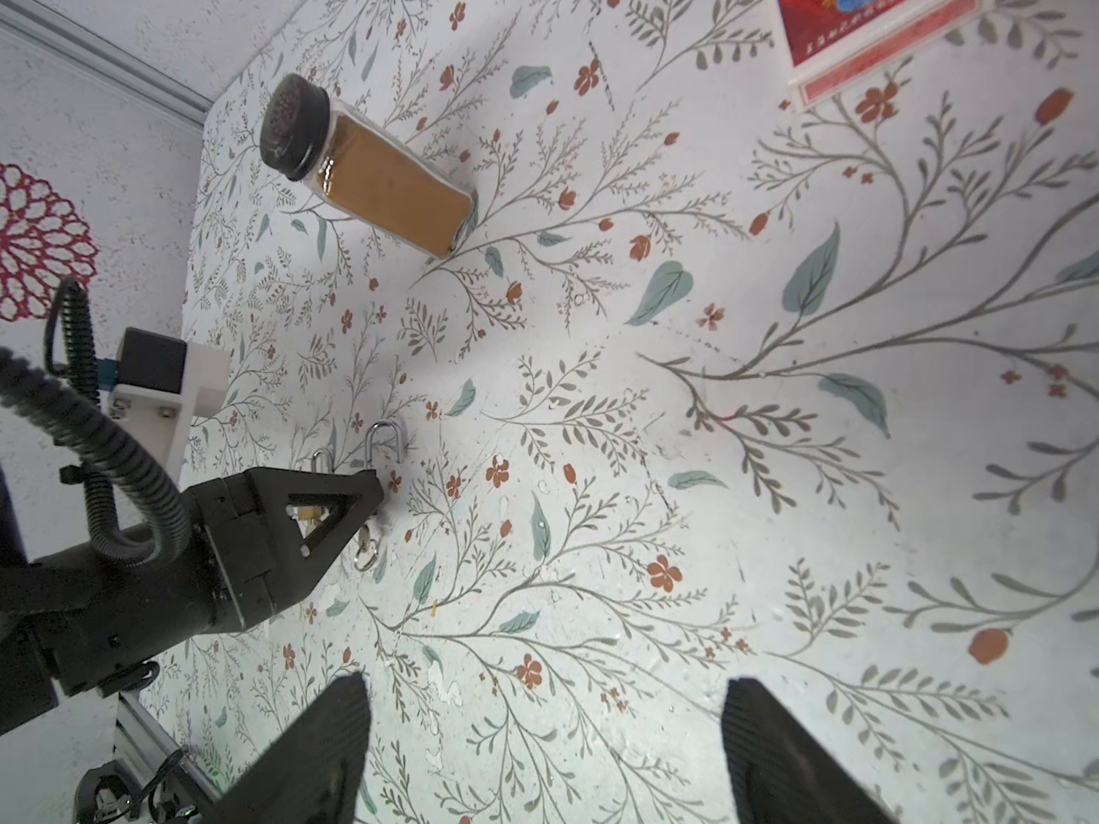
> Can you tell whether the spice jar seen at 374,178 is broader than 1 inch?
yes
